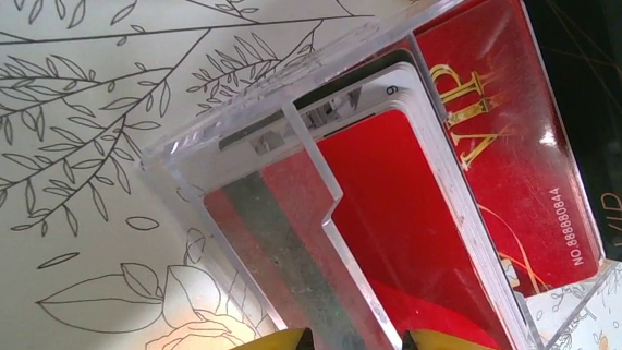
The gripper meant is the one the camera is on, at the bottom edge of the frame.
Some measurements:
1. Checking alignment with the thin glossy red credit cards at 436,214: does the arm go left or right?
Easy: right.
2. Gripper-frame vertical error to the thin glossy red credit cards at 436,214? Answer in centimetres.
Move 2.5 centimeters up.
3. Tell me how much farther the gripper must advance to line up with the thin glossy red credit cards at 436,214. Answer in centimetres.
1.5 centimeters.
